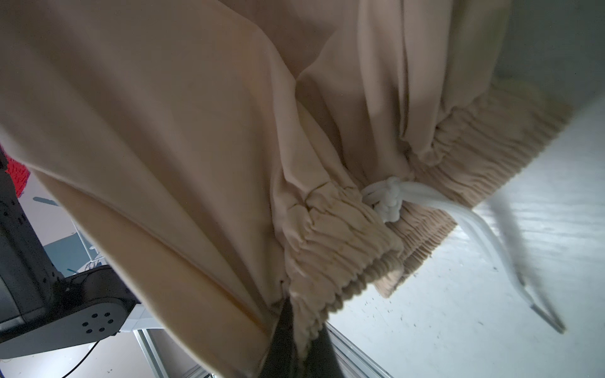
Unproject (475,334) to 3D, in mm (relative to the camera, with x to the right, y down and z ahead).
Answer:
(120, 96, 146)

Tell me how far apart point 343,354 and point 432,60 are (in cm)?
40.1

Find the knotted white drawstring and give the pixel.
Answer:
(390, 199)

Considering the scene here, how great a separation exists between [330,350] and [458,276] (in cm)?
12.5

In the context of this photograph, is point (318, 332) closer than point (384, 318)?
Yes

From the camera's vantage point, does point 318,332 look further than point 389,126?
No

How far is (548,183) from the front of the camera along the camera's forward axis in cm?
9.3

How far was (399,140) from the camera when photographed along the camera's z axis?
4.07 inches

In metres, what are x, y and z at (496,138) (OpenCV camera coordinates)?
(0.081, -0.019, 0.088)

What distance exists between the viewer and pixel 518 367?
130 millimetres

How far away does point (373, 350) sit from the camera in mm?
265

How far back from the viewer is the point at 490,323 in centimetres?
13.6

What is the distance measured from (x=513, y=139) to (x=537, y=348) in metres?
0.117

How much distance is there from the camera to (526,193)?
0.100 metres

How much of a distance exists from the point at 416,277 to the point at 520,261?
0.236ft

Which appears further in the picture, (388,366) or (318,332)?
(388,366)

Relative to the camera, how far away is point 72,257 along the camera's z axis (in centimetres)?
60.4

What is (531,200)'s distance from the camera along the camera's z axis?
100 mm
